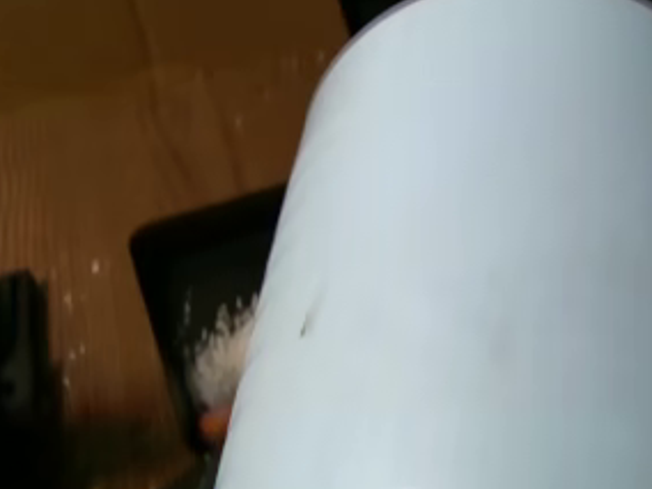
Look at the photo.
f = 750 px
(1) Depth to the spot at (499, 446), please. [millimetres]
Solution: roughly 65 mm
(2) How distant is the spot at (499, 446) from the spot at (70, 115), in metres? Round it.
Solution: roughly 0.95 m
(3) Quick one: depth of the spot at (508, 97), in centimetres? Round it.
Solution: roughly 9 cm
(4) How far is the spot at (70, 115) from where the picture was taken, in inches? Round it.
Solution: roughly 37 in
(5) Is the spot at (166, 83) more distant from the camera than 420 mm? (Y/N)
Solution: Y
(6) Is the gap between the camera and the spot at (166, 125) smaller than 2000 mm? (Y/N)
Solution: Y
